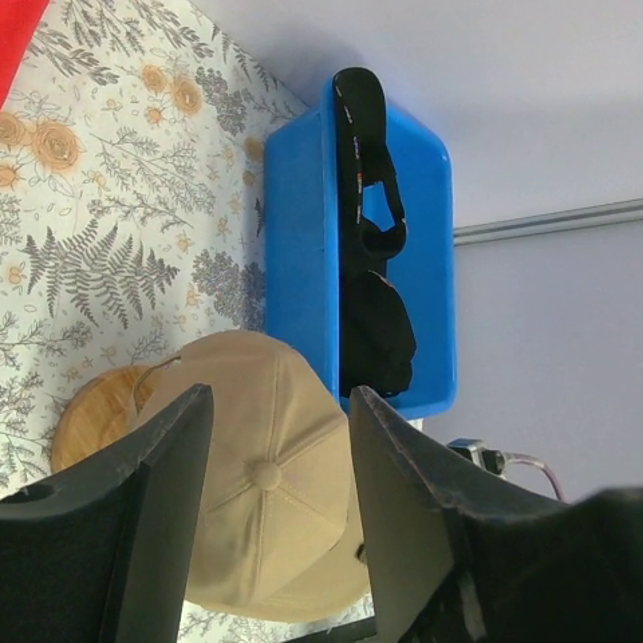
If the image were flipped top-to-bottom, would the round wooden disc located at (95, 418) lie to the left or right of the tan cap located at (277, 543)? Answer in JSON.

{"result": "left"}

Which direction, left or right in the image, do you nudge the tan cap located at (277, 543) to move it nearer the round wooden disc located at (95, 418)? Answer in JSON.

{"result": "left"}

